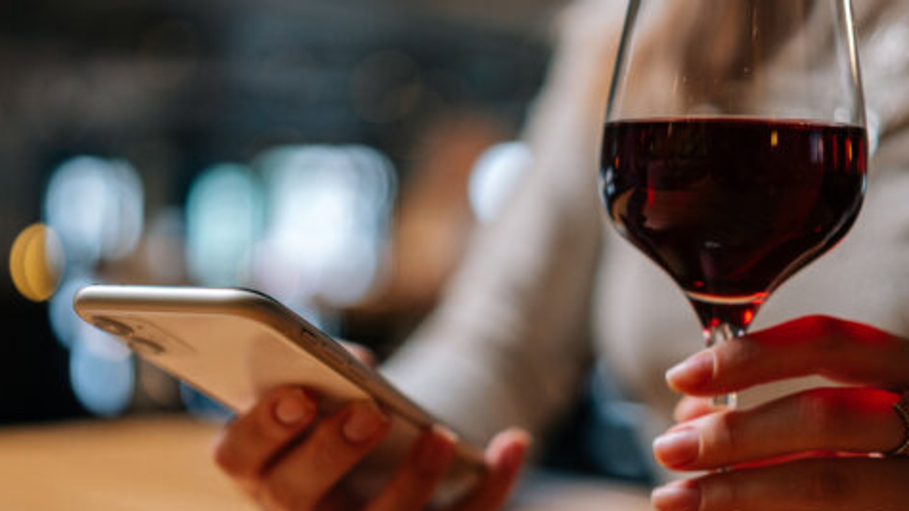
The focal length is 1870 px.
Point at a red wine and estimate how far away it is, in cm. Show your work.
Pixel: (731, 201)
Endpoints: (607, 201), (862, 199)
Size in pixels = sqrt((862 - 607)^2 + (201 - 199)^2) = 255 px
Actual size: about 7.7 cm
Distance from the camera = focal length * actual size / size in pixels = 1870 * 7.7 / 255 = 56.5 cm
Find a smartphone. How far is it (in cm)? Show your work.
Pixel: (257, 358)
Endpoints: (81, 289), (483, 458)
Size in pixels = sqrt((483 - 81)^2 + (458 - 289)^2) = 436 px
Actual size: about 13.8 cm
Distance from the camera = focal length * actual size / size in pixels = 1870 * 13.8 / 436 = 59.2 cm
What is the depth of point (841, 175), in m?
0.566
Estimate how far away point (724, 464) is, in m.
0.566
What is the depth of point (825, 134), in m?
0.559
